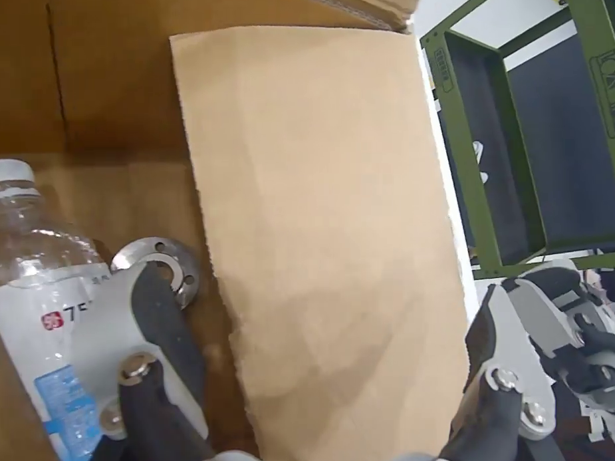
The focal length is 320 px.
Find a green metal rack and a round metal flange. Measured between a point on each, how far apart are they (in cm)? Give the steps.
Green metal rack: at (592, 6), depth ≈ 53.5 cm
Round metal flange: at (169, 253), depth ≈ 22.7 cm
Difference in the image plane ≈ 77.7 cm
Depth difference = 53.5 - 22.7 = 30.8 cm
Distance = √(difference in the image plane² + depth difference²) = √(77.7² + 30.8²) = 83.6 cm
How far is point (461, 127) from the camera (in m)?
0.81
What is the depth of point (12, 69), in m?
0.13
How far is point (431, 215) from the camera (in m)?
0.16
